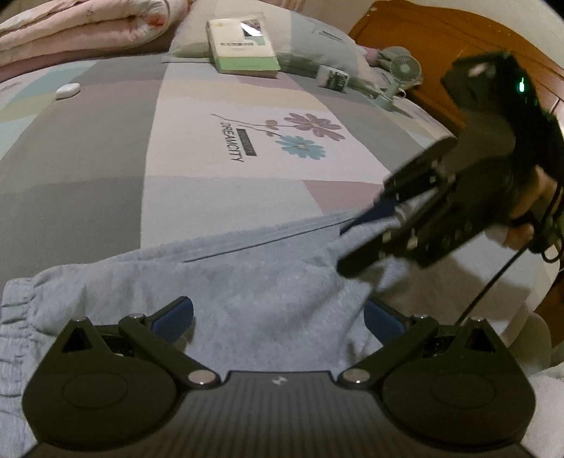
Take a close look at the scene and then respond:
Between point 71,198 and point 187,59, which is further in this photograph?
point 187,59

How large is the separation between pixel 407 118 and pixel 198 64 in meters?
0.65

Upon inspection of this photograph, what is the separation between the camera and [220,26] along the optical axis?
549 mm

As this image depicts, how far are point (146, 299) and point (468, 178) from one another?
0.712 feet

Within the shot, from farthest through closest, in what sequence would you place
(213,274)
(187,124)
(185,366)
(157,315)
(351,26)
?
(351,26)
(187,124)
(213,274)
(157,315)
(185,366)

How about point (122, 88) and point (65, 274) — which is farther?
point (122, 88)

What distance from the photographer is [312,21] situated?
2.169 feet

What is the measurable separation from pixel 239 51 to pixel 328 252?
62.9cm

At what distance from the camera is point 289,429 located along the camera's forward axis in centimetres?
4.2

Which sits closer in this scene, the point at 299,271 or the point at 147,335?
the point at 147,335

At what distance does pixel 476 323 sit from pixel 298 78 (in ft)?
2.53

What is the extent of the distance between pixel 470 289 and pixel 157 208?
13.36 inches

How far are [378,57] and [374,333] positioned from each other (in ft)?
4.20

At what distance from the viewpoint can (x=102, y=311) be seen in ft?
0.42

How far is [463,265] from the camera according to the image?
0.26m

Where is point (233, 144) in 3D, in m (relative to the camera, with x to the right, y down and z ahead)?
(-0.056, -0.118, 0.313)

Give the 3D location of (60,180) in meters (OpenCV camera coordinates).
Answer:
(-0.224, -0.059, 0.196)

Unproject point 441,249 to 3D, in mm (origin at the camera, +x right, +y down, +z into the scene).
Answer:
(94, 6, 130)

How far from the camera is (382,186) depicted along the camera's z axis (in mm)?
341

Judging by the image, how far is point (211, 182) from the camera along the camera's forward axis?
9.85 inches

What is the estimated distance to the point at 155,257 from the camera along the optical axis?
16.8cm

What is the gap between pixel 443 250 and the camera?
0.425 ft

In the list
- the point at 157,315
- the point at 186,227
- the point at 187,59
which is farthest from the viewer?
the point at 187,59
